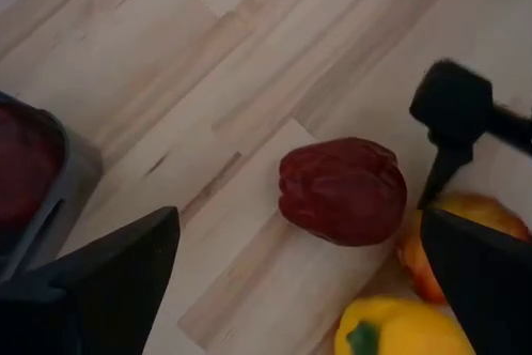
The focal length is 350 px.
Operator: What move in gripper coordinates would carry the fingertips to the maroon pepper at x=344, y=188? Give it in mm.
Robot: Move the gripper 32 millimetres to the right, 30 millimetres down and 97 millimetres forward.
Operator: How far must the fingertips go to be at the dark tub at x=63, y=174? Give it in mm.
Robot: 145 millimetres in a straight line.
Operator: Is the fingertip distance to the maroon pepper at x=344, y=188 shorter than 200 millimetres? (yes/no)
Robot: Yes.
